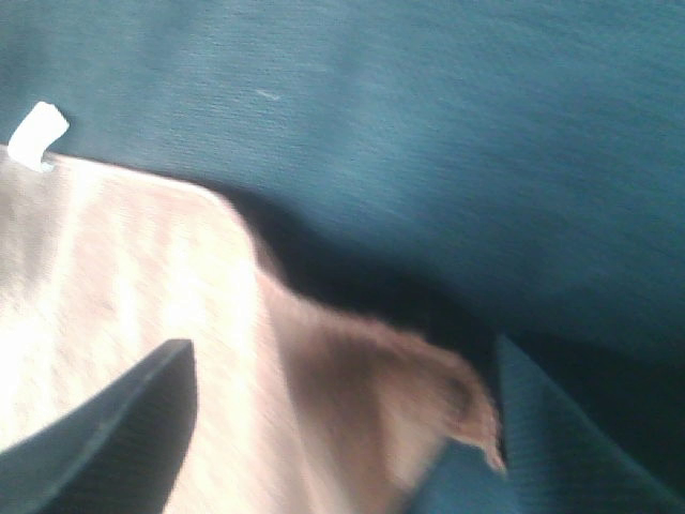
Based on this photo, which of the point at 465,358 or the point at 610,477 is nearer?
the point at 610,477

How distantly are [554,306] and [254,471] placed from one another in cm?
9.5

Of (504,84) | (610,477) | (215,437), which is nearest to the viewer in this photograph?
(610,477)

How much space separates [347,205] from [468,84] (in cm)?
4.0

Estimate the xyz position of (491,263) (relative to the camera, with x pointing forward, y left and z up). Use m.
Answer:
(0.115, -0.032, -0.005)

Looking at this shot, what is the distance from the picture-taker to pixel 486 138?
11.4 centimetres

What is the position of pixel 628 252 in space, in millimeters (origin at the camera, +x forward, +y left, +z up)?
(102, -54, -3)

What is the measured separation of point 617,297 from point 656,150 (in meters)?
0.028

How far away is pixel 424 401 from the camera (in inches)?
4.70

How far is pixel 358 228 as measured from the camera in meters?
0.132

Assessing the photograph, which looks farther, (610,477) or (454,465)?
(454,465)

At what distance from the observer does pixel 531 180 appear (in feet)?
0.361

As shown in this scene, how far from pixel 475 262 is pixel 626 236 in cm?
2.9

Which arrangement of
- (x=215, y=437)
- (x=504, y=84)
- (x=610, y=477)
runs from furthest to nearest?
(x=215, y=437)
(x=504, y=84)
(x=610, y=477)

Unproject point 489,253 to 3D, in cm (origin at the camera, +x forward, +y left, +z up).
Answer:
(11.5, -3.2, -0.3)

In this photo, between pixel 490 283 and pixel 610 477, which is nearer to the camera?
pixel 610 477

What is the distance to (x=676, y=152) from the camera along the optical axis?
9.7 cm

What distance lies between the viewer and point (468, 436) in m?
0.115

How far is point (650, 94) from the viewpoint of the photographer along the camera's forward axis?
0.098m

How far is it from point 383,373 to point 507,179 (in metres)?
0.051

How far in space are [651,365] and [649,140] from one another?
0.137 feet

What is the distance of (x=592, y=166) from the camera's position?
10.4 cm

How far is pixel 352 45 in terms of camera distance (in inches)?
5.13
